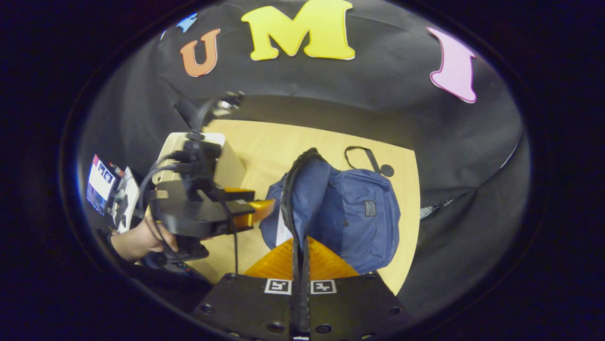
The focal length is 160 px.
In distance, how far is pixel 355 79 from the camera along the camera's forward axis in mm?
330

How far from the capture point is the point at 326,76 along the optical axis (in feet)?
1.176

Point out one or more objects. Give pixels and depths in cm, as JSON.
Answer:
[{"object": "wooden table", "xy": [293, 142], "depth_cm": 61.2}, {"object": "schoolbag", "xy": [351, 223], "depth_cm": 40.4}]

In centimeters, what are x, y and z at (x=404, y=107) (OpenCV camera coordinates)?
(32.6, -27.0, 34.5)

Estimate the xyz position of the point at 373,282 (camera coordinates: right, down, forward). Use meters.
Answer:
(0.042, 0.063, 0.064)

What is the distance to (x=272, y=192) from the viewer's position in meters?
0.472

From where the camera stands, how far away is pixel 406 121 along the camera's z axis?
391 mm

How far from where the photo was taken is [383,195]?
0.424 meters

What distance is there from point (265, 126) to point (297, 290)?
74.0 cm

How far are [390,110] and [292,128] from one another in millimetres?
418

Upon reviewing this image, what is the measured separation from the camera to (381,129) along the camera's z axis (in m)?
0.491

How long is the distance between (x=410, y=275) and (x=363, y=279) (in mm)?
1106

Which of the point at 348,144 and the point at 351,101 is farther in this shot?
the point at 348,144

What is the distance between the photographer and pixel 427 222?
81.5 cm

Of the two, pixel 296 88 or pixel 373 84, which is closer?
pixel 373 84

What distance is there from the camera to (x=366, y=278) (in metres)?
0.069

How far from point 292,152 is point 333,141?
0.562 ft

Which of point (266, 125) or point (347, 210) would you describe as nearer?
point (347, 210)
